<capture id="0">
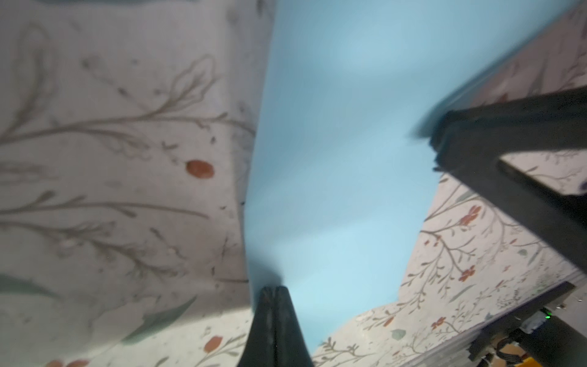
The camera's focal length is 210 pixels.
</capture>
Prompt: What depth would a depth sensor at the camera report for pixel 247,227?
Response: 7.6 cm

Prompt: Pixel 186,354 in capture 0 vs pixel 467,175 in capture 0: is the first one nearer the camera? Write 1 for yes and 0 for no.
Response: 0

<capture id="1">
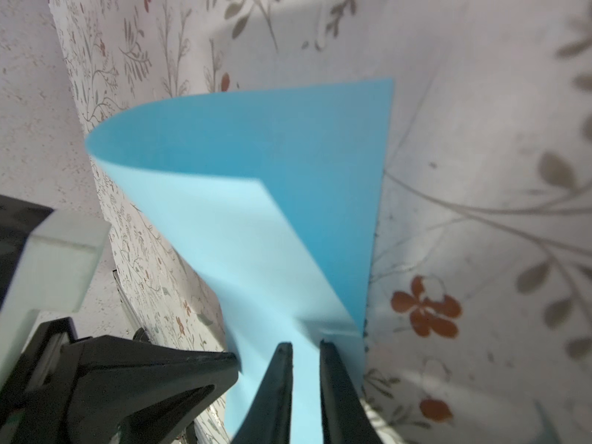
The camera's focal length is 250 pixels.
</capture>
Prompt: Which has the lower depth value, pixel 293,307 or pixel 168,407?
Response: pixel 293,307

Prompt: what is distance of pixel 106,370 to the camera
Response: 12.8 cm

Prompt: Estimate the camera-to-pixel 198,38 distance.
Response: 11.2 cm

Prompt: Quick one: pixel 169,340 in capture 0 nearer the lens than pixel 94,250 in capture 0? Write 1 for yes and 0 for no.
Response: 0

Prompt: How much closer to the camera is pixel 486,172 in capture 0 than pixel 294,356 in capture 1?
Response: 4.7 cm

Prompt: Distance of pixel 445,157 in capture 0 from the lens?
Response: 7.0 cm

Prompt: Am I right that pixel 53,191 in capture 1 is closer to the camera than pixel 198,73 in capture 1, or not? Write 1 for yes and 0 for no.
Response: 0

